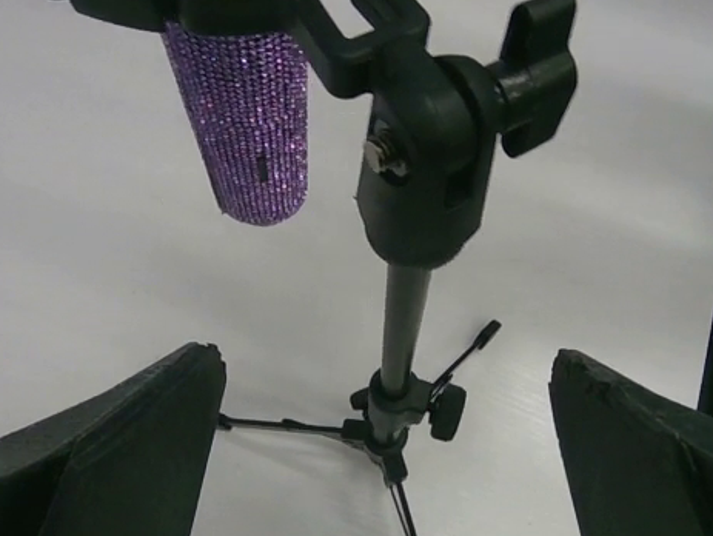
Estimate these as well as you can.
How far away does pixel column 211, row 279 sit from the point where this was shot?
1) 107 millimeters 2) 54 millimeters 3) 416 millimeters 4) 211 millimeters
3)

From where this photo was taken, how far away is pixel column 627, row 492?
1) 198 millimeters 2) 97 millimeters
2)

Tell me the distance from the camera to pixel column 684, row 279.
1) 415 millimeters 2) 226 millimeters
1)

